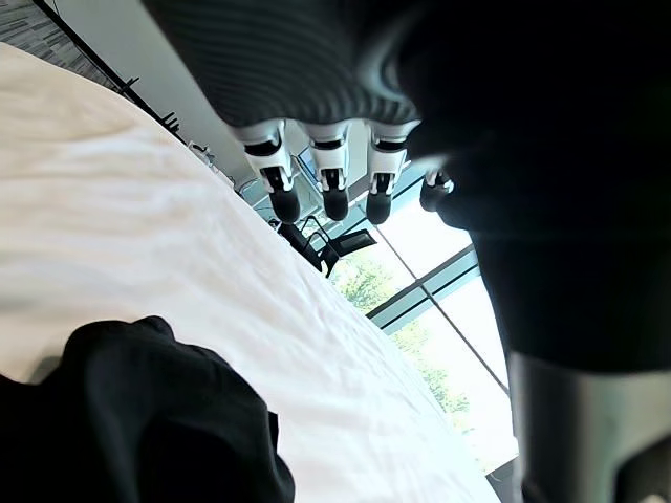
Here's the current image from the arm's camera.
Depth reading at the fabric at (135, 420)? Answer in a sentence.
It's 97 millimetres away.
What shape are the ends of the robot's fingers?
Rounded
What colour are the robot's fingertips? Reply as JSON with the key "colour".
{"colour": "black"}
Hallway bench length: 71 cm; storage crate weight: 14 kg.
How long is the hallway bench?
The hallway bench is 71 cm long.
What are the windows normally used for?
They let in daylight and allow people to see outside.
